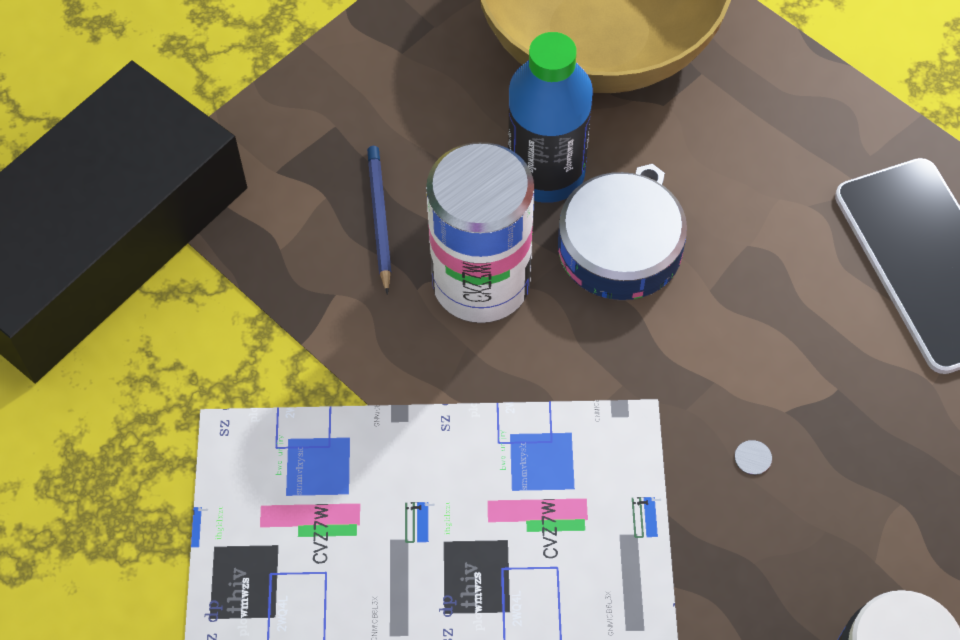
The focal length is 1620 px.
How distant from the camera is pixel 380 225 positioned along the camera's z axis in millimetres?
1112

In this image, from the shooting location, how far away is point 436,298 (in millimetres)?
1093

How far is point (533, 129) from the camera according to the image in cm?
105.7

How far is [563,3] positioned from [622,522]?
16.22 inches

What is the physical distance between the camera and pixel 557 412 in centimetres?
105.1

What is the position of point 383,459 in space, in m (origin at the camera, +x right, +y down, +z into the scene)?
(-0.062, 0.089, 1.036)

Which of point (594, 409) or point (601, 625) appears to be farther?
point (594, 409)

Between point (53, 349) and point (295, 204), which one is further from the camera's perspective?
point (295, 204)

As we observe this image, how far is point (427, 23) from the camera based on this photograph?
1206 mm

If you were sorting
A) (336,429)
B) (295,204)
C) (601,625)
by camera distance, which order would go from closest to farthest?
1. (601,625)
2. (336,429)
3. (295,204)

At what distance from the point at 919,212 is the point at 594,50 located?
0.26 meters

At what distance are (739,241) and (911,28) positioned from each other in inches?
9.18

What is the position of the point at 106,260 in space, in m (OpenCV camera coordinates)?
(-0.240, -0.038, 1.044)

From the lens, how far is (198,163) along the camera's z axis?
3.507ft

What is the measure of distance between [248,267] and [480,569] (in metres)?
0.27

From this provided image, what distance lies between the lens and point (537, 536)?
101.0cm

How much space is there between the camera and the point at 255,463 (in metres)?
1.03
